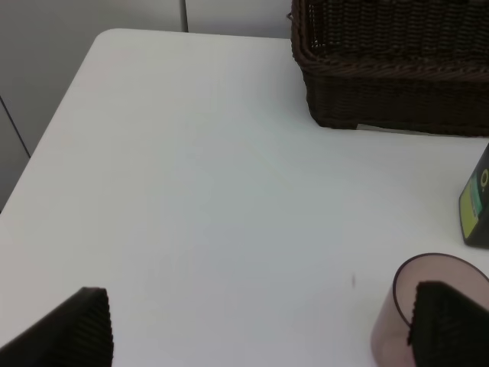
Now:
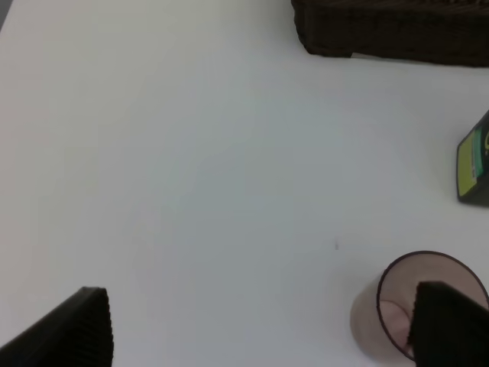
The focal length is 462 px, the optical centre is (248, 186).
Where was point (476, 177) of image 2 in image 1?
[477, 216]
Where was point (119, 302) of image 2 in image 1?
[143, 326]
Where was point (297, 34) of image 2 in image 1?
[309, 111]
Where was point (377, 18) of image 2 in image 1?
[377, 88]
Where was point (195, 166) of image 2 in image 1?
[219, 210]
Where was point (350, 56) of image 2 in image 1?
[356, 127]
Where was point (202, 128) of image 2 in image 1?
[226, 180]
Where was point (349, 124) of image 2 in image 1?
[358, 179]
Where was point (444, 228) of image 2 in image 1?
hidden
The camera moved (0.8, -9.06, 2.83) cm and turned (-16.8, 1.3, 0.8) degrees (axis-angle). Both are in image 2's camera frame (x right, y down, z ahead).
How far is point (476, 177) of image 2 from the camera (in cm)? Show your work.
In image 1: (477, 216)
Lens distortion: small
Without the rotation = (477, 216) rotated by (16.8, -1.3, -0.8) degrees = (469, 76)
Disparity in y = 76 - 177 = -101 px
Pixels from centre = 76 - 186 = -110 px
Depth = (focal length · move down - pixels from centre · move ahead) / disparity = (462 · (-9.06) - (-110) · 2.83) / (-101) = (-4185.72 - (-311.3)) / (-101) = -3874.42 / (-101) = 38.4 cm
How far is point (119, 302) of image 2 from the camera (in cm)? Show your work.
In image 1: (143, 326)
Lens distortion: small
Without the rotation = (143, 326) rotated by (16.8, -1.3, -0.8) degrees = (138, 188)
Disparity in y = 188 - 302 = -114 px
Pixels from centre = 188 - 186 = 2 px
Depth = (focal length · move down - pixels from centre · move ahead) / disparity = (462 · (-9.06) - 2 · 2.83) / (-114) = (-4185.72 - 5.66) / (-114) = -4191.38 / (-114) = 36.8 cm
